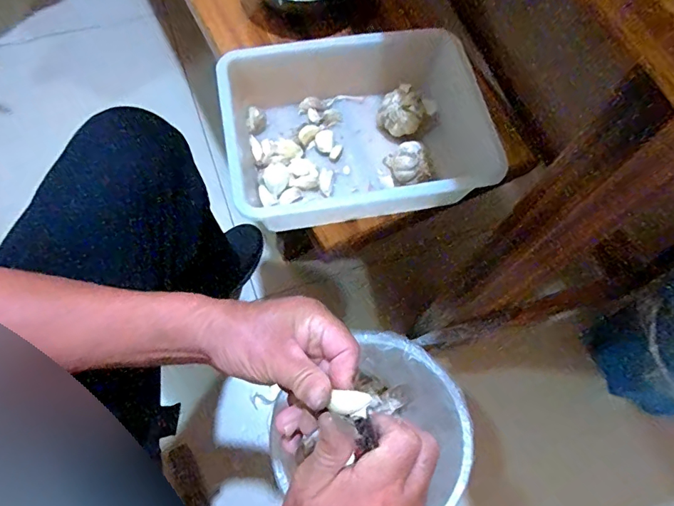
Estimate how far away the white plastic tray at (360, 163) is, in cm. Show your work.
Edge pixels: (226, 150), (489, 112)
Actual size ≈ 28.9 cm
Size in pixels = √((489 - 226)² + (150 - 112)²) = 266 px
Focal length ≈ 460 px
Distance = focal length × actual size / size in pixels = 460 × 28.9 / 266 = 50.0 cm
